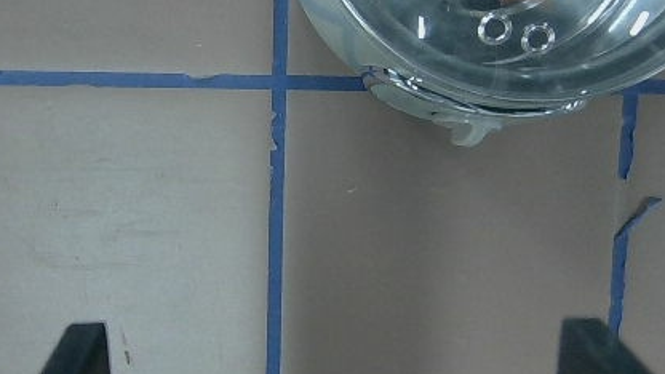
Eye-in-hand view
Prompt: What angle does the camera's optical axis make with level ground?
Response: 82°

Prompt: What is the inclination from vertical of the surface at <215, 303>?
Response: 90°

